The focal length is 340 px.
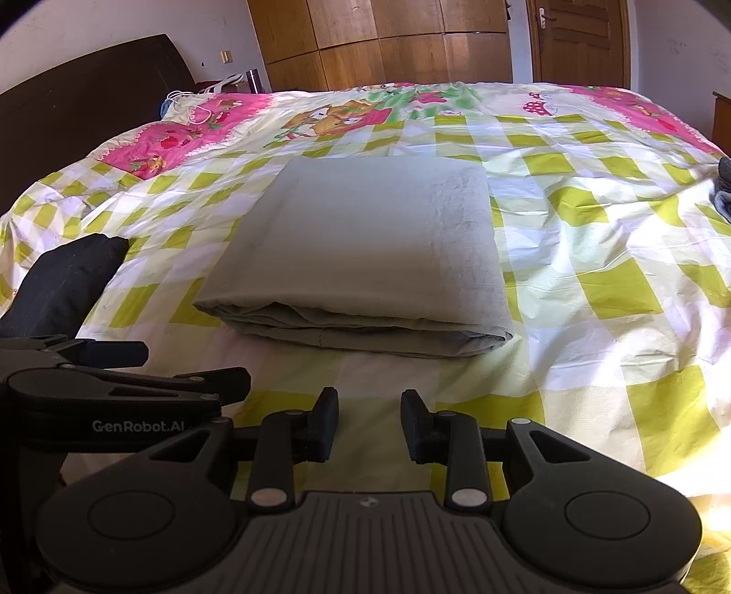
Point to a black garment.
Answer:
[63, 283]

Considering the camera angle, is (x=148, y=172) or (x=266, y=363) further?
(x=148, y=172)

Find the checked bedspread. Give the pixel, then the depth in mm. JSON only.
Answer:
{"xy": [616, 292], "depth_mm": 195}

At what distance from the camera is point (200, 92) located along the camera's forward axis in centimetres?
121.4

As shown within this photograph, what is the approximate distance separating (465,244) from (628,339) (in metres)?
0.124

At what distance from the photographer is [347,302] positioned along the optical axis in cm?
18.4

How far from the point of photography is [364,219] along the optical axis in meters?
0.251

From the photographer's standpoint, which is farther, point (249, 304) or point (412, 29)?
point (412, 29)

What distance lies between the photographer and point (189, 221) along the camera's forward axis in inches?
15.73

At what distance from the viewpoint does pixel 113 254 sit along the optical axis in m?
0.367

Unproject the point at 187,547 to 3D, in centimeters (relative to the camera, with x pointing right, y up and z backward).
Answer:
(-2.9, -3.6, -3.9)

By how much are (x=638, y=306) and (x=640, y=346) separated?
41 mm

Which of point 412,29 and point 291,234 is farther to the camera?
point 412,29

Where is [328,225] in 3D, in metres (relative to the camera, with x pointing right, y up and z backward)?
(-0.030, 0.069, -0.247)

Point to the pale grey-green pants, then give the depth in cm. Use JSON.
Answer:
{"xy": [365, 255], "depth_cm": 22.1}

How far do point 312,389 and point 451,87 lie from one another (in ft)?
3.373

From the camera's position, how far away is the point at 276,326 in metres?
0.208

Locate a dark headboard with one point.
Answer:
(92, 100)

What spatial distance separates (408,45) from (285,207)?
2.151m

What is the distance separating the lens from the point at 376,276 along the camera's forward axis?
0.666 feet

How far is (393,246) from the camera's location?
0.227m
